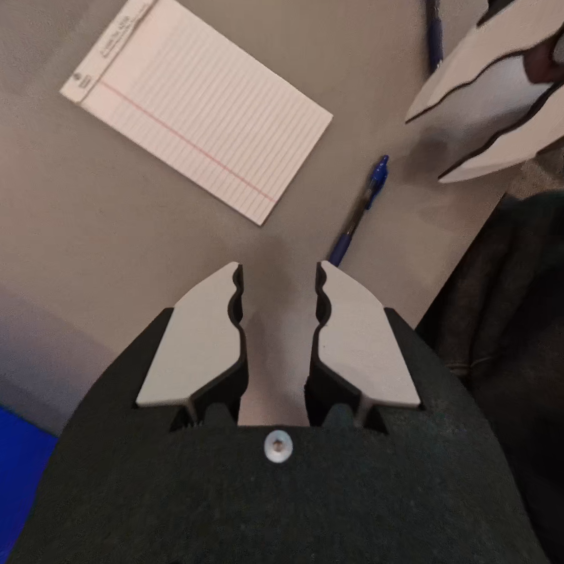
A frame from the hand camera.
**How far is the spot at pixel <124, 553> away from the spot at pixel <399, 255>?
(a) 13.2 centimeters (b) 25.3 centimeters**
b

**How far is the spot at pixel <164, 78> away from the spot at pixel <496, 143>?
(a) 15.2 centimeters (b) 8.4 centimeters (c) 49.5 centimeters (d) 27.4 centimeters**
d

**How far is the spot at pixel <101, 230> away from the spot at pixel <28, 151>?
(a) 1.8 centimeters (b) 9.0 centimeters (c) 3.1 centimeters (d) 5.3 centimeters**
b

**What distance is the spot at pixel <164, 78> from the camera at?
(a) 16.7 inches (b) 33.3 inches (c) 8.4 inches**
c

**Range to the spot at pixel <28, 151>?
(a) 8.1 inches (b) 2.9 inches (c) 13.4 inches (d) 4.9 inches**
a

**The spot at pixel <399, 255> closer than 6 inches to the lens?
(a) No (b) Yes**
a

